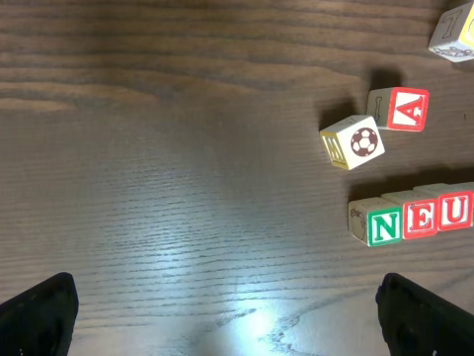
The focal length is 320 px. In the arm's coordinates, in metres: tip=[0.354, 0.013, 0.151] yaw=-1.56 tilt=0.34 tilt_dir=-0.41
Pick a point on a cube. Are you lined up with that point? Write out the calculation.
Cube: at (469, 29)
Spot straight below the gripper: (193, 192)
Offset right in the image ≈ 0.195 m
Offset up in the image ≈ 0.122 m
Image right, in the arm's axes = (cos(yaw), sin(yaw)) = (cos(-1.56), sin(-1.56)) = (0.011, -1.000)
Image up, in the arm's axes = (-sin(yaw), cos(yaw)) = (1.000, 0.011)
Move = offset right * image right + offset up * image up = 0.195 * (0.011, -1.000) + 0.122 * (1.000, 0.011) = (0.124, -0.194) m
New position = tip + move = (0.354, 0.013) + (0.124, -0.194) = (0.478, -0.181) m
Distance to move = sqrt(0.124^2 + (-0.194)^2) = 0.230 m
Lined up (within 0.02 m)? 0.230 >= 0.02, so no
